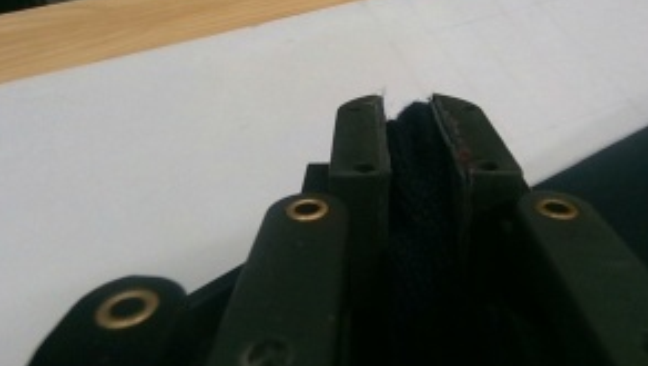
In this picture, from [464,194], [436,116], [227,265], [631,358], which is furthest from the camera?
[227,265]

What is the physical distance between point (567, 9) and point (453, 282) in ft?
1.06

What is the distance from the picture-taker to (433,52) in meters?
0.31

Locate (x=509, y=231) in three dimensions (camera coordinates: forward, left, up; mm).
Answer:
(78, -31, -8)

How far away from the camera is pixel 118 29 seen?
365 mm

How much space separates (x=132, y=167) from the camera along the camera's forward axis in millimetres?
271

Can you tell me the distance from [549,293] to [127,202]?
236 millimetres

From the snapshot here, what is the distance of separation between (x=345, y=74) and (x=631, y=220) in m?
0.18

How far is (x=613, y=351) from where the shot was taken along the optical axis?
48 millimetres

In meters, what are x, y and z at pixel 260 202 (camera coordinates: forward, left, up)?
(0.254, 0.032, -0.010)

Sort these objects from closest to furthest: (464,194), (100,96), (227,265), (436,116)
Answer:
(464,194)
(436,116)
(227,265)
(100,96)

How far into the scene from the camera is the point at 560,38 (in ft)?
1.03

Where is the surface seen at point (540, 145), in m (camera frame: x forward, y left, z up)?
(0.267, -0.126, 0.022)

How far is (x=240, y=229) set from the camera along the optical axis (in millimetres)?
247

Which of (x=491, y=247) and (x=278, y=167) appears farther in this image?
(x=278, y=167)

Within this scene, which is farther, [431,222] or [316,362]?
[431,222]

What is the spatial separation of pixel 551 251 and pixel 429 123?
5.0 centimetres

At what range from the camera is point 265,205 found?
0.832 feet

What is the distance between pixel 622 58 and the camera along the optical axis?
303 millimetres

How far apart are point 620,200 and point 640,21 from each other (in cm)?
17.5

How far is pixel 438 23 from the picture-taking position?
1.072ft

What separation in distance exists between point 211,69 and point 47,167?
0.10 meters

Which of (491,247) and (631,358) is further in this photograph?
(491,247)
